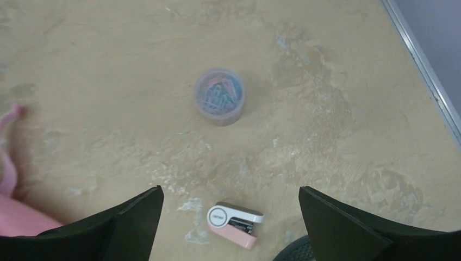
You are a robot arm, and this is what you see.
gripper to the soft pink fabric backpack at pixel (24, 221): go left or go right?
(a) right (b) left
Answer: b
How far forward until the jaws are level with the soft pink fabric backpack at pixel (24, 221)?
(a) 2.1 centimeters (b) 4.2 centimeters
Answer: b
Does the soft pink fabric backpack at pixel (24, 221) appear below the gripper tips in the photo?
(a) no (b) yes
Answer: b
